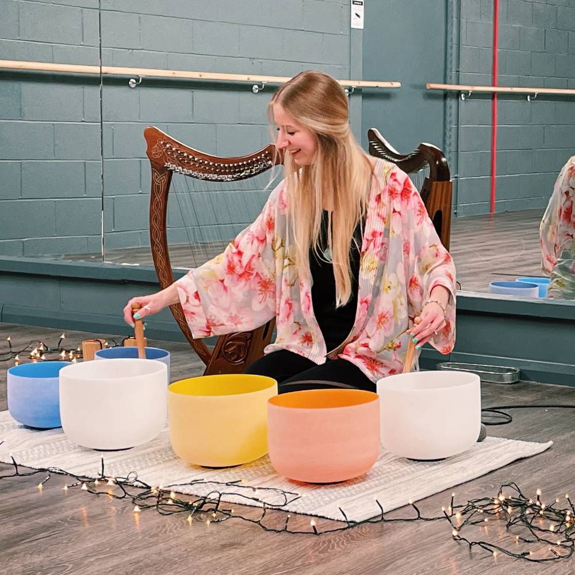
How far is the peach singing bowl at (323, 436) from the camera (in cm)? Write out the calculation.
Edge pixels: (267, 436), (380, 436)
Physical size ~ 21.4 cm
Size in the image = 380 - 267 = 113 px
Focal length ~ 1160 px
Distance = focal length * physical size / size in the image = 1160 * 21.4 / 113 = 219.7 cm
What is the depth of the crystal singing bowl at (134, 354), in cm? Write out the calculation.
Edge pixels: (96, 351), (170, 374)
Physical size ~ 19.1 cm
Size in the image = sqrt((170 - 96)**2 + (374 - 351)**2) = 77 px
Distance = focal length * physical size / size in the image = 1160 * 19.1 / 77 = 287.7 cm
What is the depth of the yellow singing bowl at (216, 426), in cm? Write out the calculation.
Edge pixels: (167, 393), (277, 393)
Physical size ~ 22.1 cm
Size in the image = 277 - 167 = 110 px
Distance = focal length * physical size / size in the image = 1160 * 22.1 / 110 = 233.1 cm
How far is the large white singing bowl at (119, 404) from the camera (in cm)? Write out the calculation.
Edge pixels: (59, 404), (167, 404)
Physical size ~ 22.8 cm
Size in the image = 167 - 59 = 108 px
Distance = focal length * physical size / size in the image = 1160 * 22.8 / 108 = 244.9 cm
